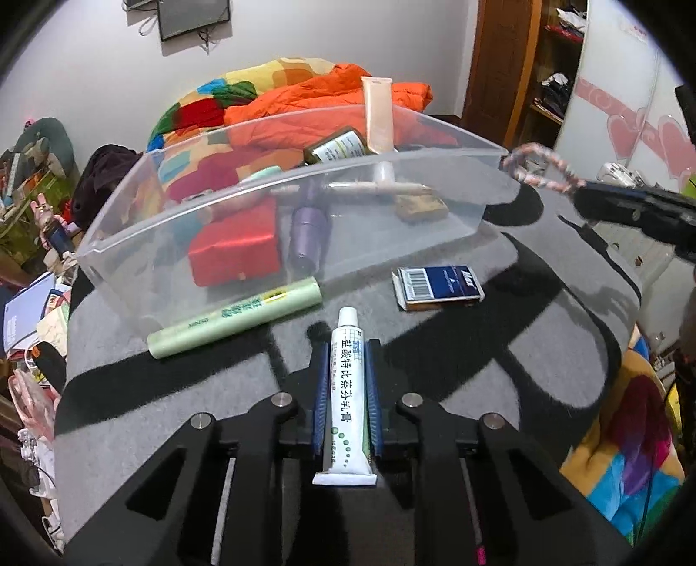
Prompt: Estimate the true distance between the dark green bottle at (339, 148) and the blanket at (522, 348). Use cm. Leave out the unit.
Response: 21.1

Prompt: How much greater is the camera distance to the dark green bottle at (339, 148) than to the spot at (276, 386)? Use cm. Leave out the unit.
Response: 10.1

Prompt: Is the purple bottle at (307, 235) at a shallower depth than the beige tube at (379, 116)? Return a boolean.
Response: True

